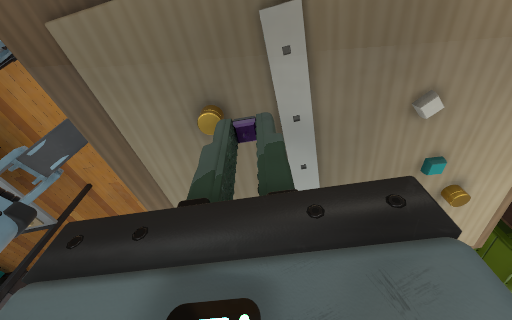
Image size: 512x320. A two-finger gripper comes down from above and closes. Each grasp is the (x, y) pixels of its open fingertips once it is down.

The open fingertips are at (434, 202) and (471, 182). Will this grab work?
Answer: Yes

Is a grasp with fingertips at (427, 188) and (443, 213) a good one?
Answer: No

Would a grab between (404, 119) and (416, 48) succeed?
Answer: No

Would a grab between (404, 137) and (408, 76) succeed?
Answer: No

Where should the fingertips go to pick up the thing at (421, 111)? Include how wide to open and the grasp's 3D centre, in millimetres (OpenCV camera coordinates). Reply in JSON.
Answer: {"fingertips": [[404, 118], [448, 89]], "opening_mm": 39, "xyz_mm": [156, -51, 203]}

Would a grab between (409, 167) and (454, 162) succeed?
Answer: Yes

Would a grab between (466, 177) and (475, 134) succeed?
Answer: No

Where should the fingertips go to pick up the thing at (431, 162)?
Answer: [[413, 166], [451, 161]]

